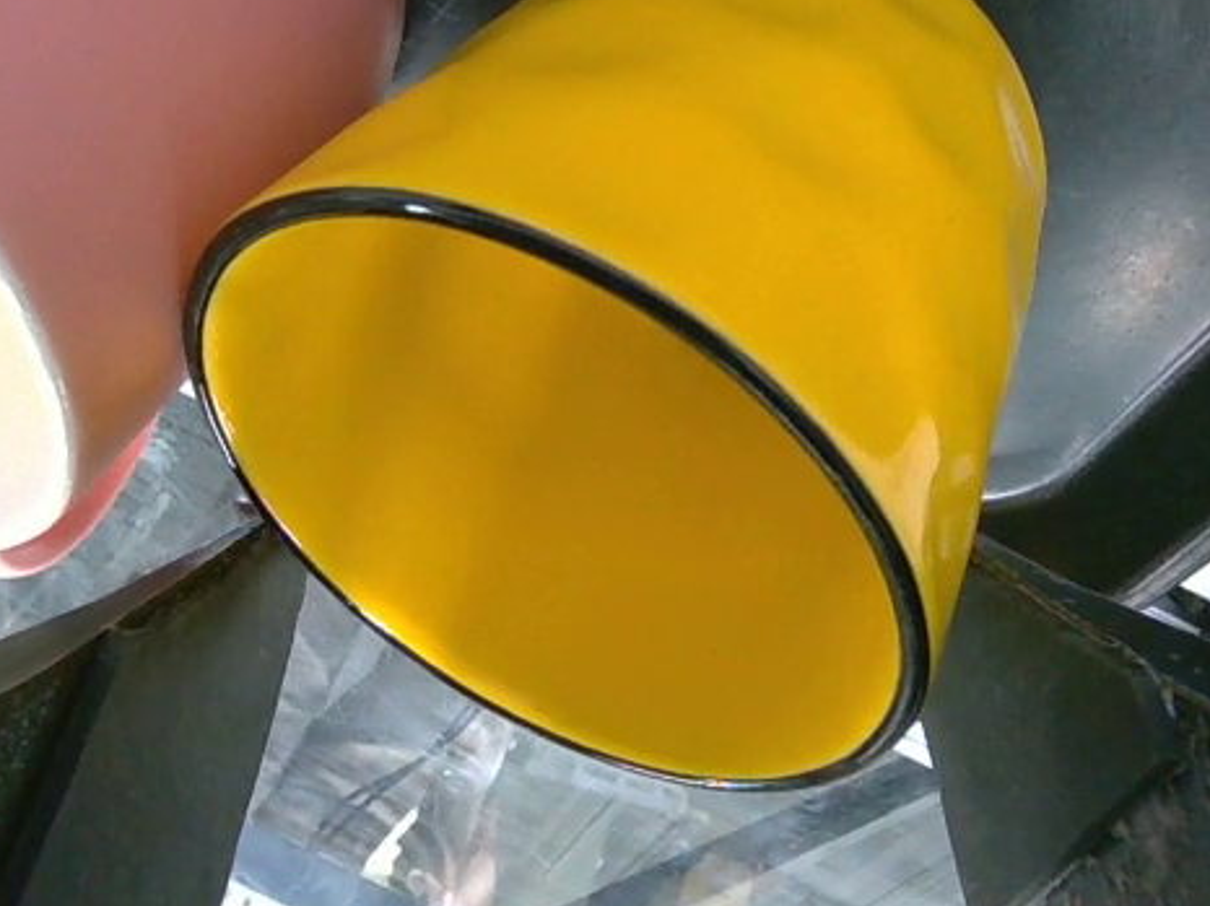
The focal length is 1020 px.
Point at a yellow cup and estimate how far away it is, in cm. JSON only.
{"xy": [606, 362], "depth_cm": 15.2}
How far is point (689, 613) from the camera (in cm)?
13.6
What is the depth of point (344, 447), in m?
0.133
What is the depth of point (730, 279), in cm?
7.9
